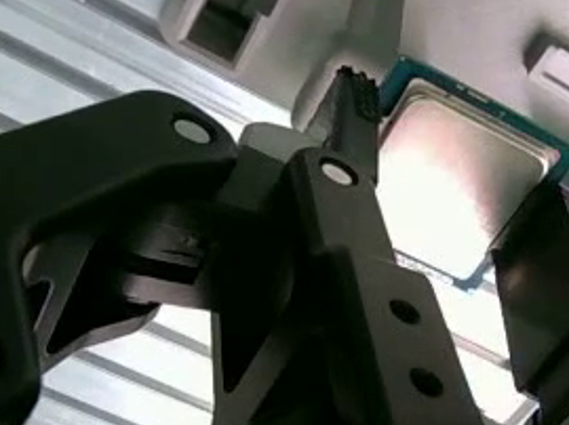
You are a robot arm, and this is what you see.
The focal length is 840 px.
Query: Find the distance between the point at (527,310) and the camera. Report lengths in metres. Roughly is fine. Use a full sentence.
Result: Along the camera's viewing axis, the point at (527,310) is 0.15 metres out.
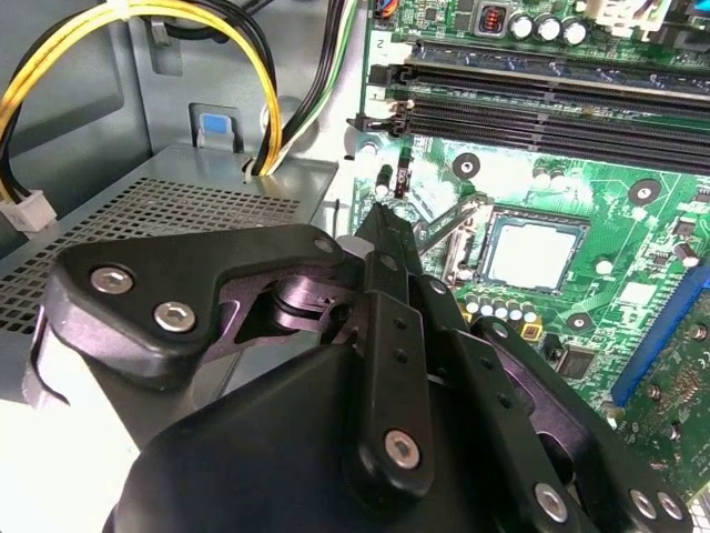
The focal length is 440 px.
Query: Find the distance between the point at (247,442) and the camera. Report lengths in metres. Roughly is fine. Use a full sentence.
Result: Along the camera's viewing axis, the point at (247,442) is 0.06 metres out.
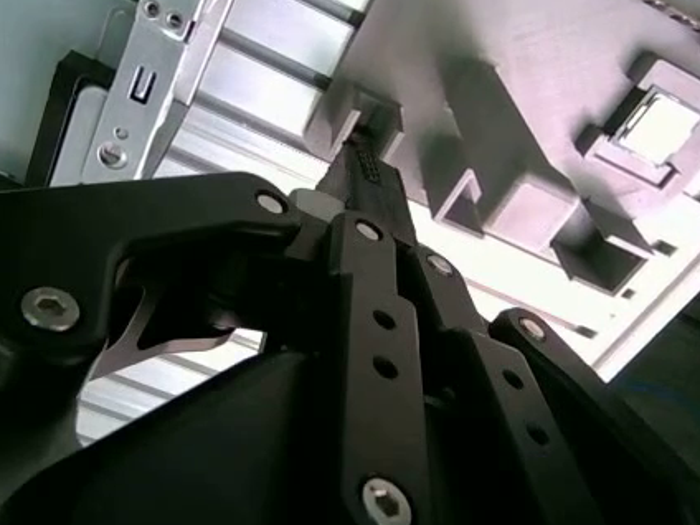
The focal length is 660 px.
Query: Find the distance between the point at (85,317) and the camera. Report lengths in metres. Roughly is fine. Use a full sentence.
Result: Along the camera's viewing axis, the point at (85,317) is 0.08 metres out.
